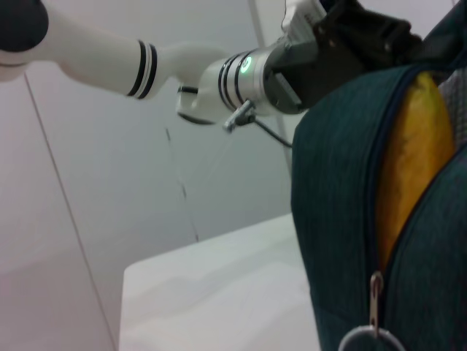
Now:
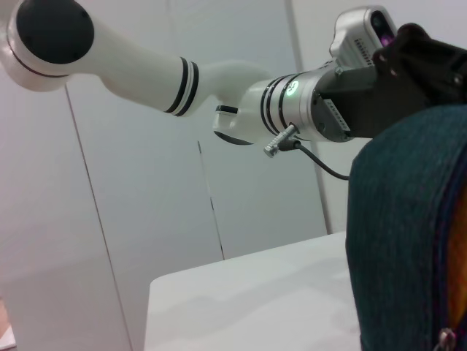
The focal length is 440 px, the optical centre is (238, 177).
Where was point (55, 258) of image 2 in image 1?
[27, 254]
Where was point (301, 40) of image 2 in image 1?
[262, 22]
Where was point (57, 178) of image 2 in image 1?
[22, 174]
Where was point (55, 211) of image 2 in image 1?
[23, 207]
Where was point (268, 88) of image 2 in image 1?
[224, 66]
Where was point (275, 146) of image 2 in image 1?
[232, 122]
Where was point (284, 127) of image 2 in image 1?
[241, 103]
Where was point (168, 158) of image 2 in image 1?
[136, 147]
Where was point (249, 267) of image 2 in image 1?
[221, 246]
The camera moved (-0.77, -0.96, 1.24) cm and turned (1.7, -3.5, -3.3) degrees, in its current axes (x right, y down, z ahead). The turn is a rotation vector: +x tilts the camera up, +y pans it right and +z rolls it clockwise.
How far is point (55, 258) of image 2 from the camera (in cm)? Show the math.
In image 1: (27, 254)
Lens distortion: small
Corrected for the turn = (27, 254) rotated by (-1.7, 3.5, 3.3) degrees = (54, 254)
Parallax in y = 254 - 258 = -4 px, too small to triangulate
Depth by eye: about 140.9 cm
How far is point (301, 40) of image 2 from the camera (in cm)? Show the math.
In image 1: (262, 22)
Lens distortion: small
Corrected for the turn = (262, 22) rotated by (-1.7, 3.5, 3.3) degrees = (297, 38)
Parallax in x = 297 - 301 = -4 px, too small to triangulate
Depth by eye: about 130.0 cm
